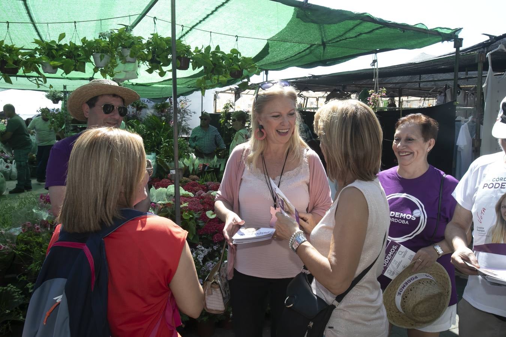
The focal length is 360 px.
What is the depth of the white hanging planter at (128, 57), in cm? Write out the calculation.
Endpoints: (125, 48), (132, 62)
True size ~ 14.6 cm
Size in pixels = sqrt((132 - 125)**2 + (62 - 48)**2) = 16 px
Depth = focal length * true size / size in pixels = 360 * 14.6 / 16 = 328.5 cm
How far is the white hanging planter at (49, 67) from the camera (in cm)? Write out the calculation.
Endpoints: (41, 66), (57, 69)
True size ~ 16.1 cm
Size in pixels = sqrt((57 - 41)**2 + (69 - 66)**2) = 16 px
Depth = focal length * true size / size in pixels = 360 * 16.1 / 16 = 362.3 cm
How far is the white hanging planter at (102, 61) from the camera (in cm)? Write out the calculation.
Endpoints: (92, 57), (110, 57)
True size ~ 16.9 cm
Size in pixels = 110 - 92 = 18 px
Depth = focal length * true size / size in pixels = 360 * 16.9 / 18 = 338.0 cm
